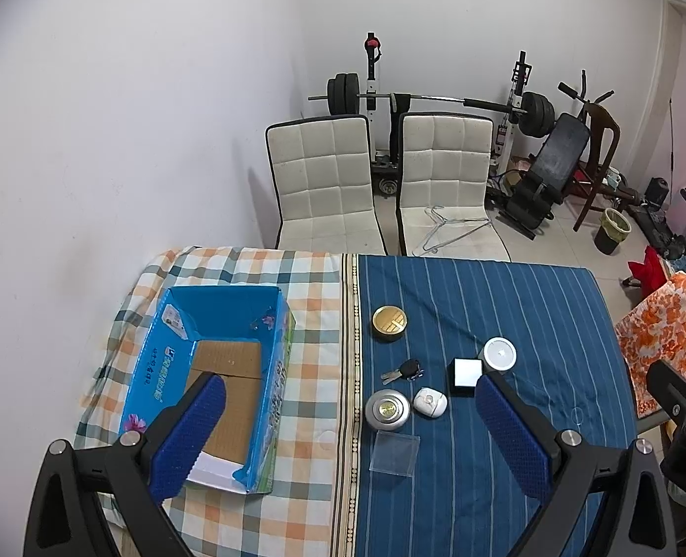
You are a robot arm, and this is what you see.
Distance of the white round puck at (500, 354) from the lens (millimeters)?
481
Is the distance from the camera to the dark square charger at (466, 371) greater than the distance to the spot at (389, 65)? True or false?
False
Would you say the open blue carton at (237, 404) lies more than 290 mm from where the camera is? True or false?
True
